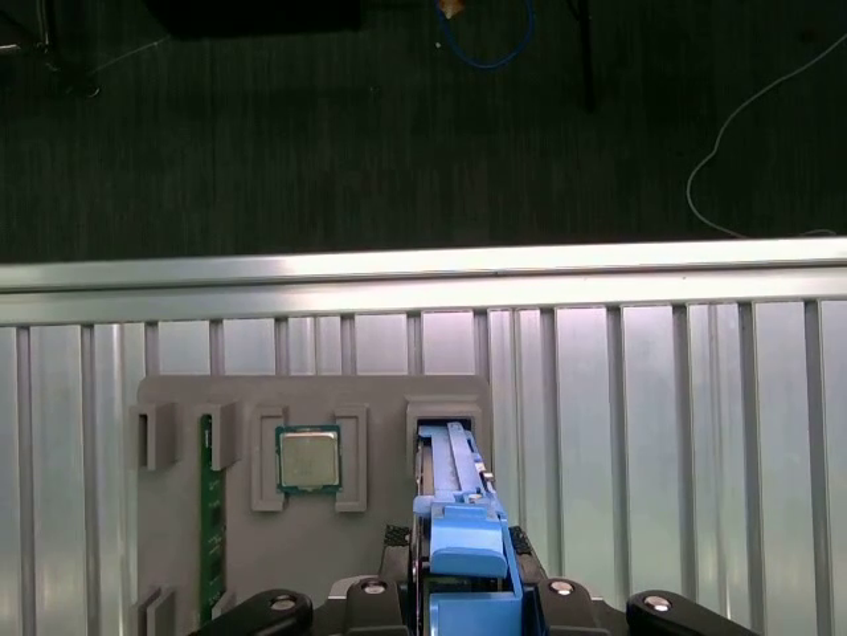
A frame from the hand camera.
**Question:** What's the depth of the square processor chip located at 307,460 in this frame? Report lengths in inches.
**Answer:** The camera is 11.5 inches from the square processor chip located at 307,460.

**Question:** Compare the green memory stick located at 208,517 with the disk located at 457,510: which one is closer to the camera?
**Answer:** The nearer one is the disk.

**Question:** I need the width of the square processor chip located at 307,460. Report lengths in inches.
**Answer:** The square processor chip located at 307,460: about 1.4 inches.

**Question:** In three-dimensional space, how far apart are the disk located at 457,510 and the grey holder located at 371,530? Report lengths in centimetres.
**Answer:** Somewhere around 17.9 centimetres.

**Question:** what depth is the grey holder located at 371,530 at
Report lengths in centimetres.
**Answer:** Maybe 30.1 centimetres.

